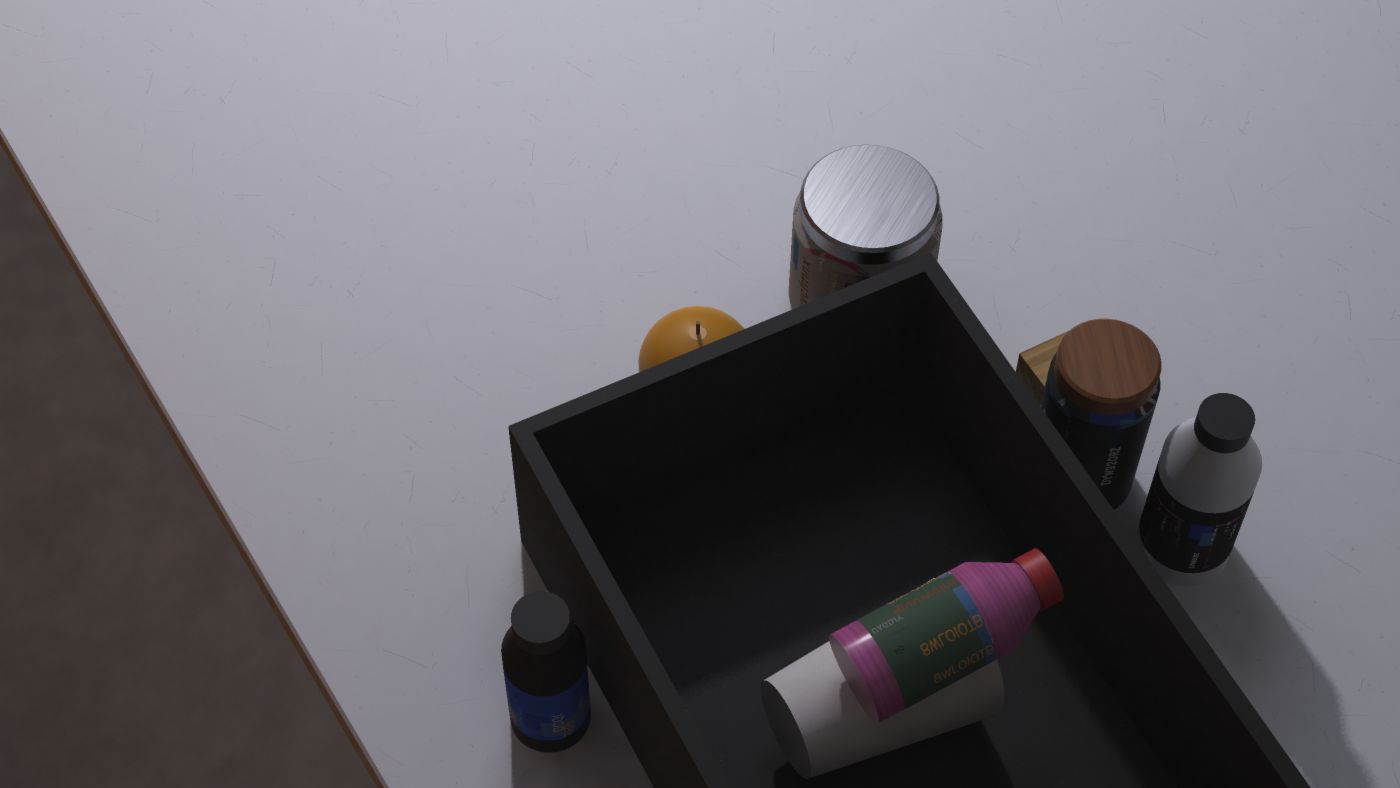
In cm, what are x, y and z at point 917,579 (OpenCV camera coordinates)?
(12.4, 10.5, 132.9)

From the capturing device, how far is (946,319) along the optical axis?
130.3 cm

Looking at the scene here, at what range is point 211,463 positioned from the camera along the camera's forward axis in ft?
4.506

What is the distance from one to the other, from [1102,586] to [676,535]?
9.81 inches

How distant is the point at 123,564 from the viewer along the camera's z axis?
6.800ft

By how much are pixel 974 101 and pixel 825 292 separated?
0.757 ft

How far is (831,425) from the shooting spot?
4.552 feet

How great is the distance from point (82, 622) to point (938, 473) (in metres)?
0.966

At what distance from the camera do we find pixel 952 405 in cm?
134.5

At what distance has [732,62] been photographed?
1554 mm

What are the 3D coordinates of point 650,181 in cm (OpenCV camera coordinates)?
(-3.2, -13.6, 149.6)

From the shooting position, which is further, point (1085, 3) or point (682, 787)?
point (1085, 3)

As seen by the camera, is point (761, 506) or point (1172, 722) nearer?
point (1172, 722)

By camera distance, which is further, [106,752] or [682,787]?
[106,752]

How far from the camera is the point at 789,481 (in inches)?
53.75

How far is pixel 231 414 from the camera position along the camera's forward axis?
1.393 metres

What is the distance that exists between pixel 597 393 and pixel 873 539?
196 millimetres
